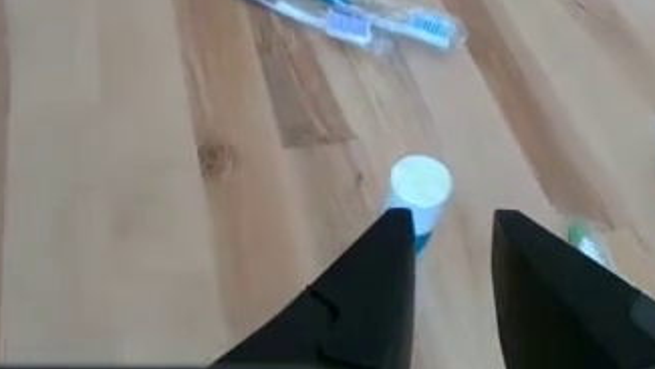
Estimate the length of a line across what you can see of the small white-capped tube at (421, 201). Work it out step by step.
Actual size: about 2.1 cm
Opposite edges: (387, 185), (442, 211)
Size in pixels = sqrt((442 - 387)^2 + (211 - 185)^2) = 61 px
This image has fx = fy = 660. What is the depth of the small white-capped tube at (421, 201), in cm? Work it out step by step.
Depth = focal length * actual size / size in pixels = 660 * 2.1 / 61 = 22.7 cm
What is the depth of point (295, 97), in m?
0.367
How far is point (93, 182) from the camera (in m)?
0.311
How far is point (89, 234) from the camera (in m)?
0.293
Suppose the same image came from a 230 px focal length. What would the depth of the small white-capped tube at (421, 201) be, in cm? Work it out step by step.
Depth = focal length * actual size / size in pixels = 230 * 2.1 / 61 = 7.9 cm
